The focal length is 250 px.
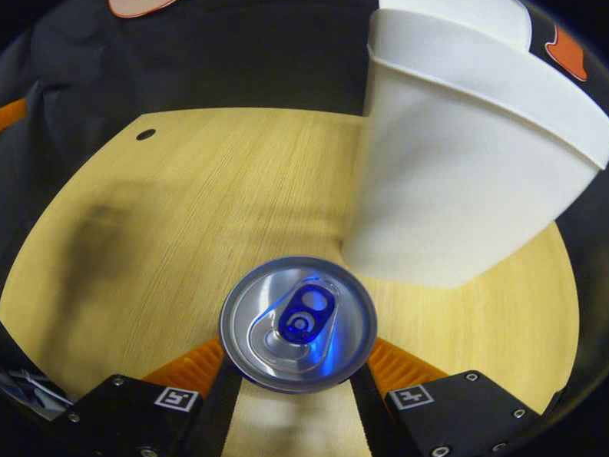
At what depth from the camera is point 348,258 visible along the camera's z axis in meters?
0.246

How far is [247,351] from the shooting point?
0.301 feet

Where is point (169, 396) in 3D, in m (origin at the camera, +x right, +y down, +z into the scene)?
(-0.048, 0.071, 0.060)

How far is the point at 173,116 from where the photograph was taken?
45.4 cm

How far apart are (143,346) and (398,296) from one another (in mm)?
266

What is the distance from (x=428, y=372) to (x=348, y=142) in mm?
390

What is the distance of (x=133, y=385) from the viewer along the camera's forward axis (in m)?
0.060

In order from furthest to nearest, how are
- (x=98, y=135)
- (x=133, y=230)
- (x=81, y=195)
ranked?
(x=98, y=135) → (x=81, y=195) → (x=133, y=230)

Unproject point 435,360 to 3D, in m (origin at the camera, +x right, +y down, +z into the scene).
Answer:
(0.132, 0.147, 0.186)

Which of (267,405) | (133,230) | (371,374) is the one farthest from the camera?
(133,230)

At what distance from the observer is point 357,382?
0.093 metres

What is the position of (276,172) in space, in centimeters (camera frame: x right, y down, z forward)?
(-3.8, -9.0, 33.8)

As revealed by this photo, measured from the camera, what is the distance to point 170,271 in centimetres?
23.6

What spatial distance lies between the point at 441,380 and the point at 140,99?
724 millimetres

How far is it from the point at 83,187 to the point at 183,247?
30.6 centimetres

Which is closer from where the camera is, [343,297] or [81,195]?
[343,297]

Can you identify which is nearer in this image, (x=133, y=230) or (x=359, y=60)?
(x=133, y=230)

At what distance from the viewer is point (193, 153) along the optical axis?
365 millimetres

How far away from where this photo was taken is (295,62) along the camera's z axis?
0.348 meters

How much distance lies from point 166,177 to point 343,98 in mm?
362

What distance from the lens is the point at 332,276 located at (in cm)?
10.1

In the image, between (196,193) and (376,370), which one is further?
(196,193)

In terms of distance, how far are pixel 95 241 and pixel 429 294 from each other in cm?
42.7
